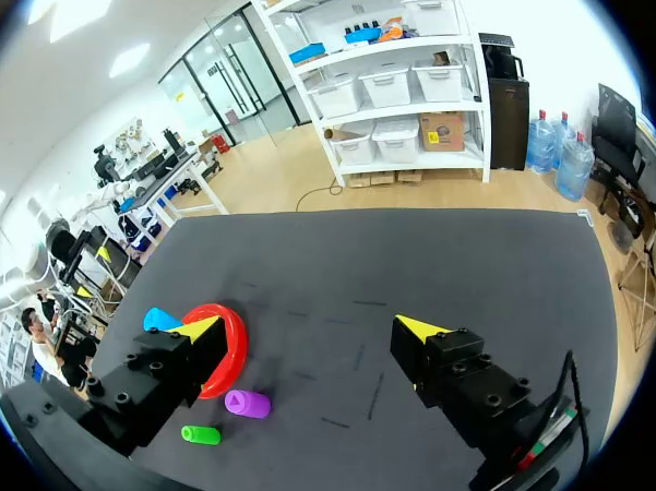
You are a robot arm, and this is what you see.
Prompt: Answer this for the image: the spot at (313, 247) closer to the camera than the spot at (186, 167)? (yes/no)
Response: Yes.

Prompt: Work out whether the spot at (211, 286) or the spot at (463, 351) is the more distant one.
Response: The spot at (211, 286).

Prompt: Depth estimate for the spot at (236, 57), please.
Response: 2.43 m.

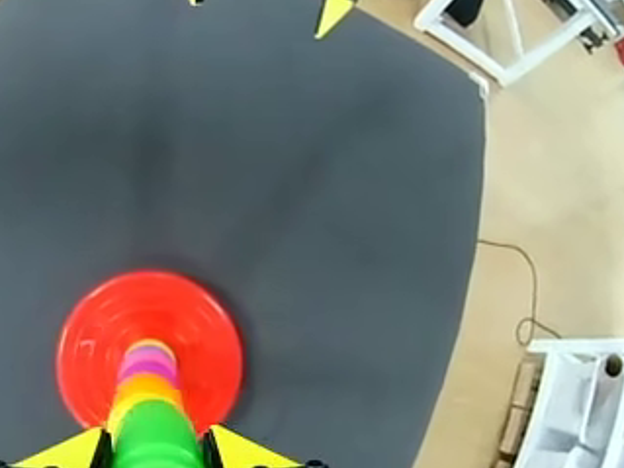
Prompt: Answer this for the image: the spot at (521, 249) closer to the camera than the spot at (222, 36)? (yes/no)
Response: No.

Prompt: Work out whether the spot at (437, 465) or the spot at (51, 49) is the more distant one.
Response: The spot at (437, 465).

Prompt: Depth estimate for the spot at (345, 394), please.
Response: 0.40 m.

